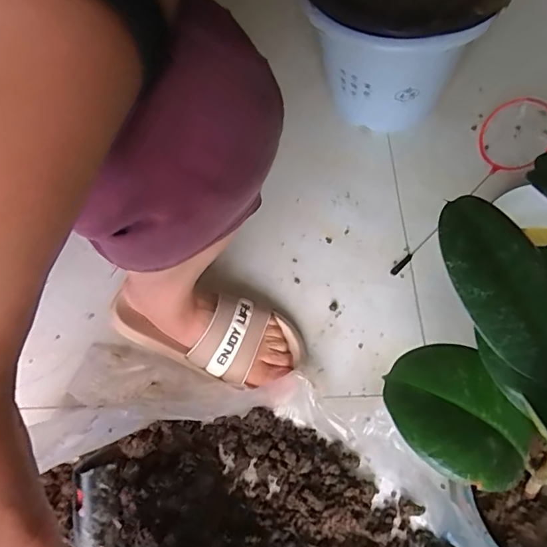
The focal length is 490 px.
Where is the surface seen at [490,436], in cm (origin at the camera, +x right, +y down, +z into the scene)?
(16.5, 12.3, 37.7)

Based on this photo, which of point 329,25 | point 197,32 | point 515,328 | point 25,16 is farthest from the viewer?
point 329,25

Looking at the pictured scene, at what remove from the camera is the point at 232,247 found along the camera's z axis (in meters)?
0.702

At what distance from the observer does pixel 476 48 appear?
730 mm

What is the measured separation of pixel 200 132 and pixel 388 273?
490 millimetres

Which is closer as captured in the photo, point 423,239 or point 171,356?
point 171,356

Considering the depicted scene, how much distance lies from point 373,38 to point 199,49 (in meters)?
0.450

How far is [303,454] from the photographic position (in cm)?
54.9

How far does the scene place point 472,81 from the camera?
783 mm

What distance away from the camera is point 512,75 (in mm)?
742

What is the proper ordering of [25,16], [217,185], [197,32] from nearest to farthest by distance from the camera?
[25,16]
[197,32]
[217,185]

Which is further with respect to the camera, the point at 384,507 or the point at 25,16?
the point at 384,507

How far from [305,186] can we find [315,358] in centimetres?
26.1

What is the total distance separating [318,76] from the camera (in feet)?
2.442

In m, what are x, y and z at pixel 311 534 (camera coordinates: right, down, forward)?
(0.038, 0.262, 0.515)

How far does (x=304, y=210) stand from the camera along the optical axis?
71.3 centimetres

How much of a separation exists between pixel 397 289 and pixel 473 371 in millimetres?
260

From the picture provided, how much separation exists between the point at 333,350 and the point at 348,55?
0.388 meters

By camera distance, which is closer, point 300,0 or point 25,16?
point 25,16

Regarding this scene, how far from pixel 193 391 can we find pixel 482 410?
13.45 inches

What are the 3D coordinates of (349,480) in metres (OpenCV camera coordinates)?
(0.081, 0.219, 0.535)

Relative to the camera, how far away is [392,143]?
75.2cm

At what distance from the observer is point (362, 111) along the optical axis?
0.756 meters
